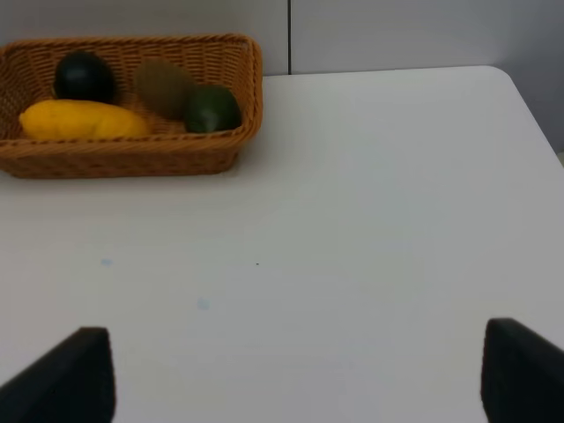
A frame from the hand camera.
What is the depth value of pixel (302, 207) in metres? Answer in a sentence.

In this image, the depth of pixel (302, 207) is roughly 0.482 m.

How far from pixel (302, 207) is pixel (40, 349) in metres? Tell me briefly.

Straight-line distance, pixel (40, 349) to pixel (302, 207): 0.239 m.

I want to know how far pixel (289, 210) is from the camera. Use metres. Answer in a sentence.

The camera is separated from pixel (289, 210) by 0.480 m.

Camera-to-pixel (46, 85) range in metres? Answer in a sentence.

The depth of pixel (46, 85) is 0.611 m.

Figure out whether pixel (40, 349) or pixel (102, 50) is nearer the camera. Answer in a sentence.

Of pixel (102, 50) and pixel (40, 349), the lower depth value goes to pixel (40, 349).

